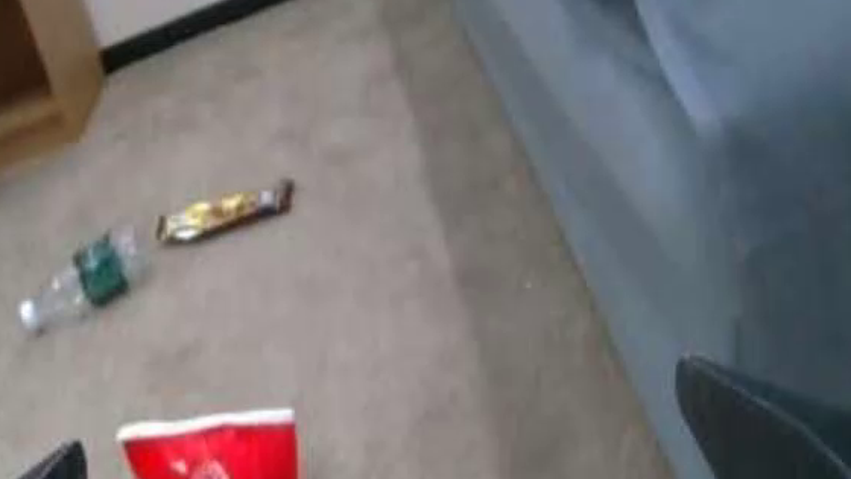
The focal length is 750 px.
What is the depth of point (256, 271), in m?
0.968
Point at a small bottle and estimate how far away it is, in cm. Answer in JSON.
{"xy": [105, 268], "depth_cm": 100.2}
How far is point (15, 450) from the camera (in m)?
0.855
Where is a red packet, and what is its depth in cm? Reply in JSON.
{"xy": [218, 476], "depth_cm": 64.7}
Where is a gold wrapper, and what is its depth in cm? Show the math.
Location: (233, 210)
Opposite edges: (157, 234), (293, 190)
Size in the image = sqrt((293 - 157)^2 + (234 - 190)^2) = 143 px
Real size ≈ 20.4 cm
Distance from the camera = focal length * real size / size in the image = 750 * 20.4 / 143 = 107.0 cm
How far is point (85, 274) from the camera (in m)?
0.999
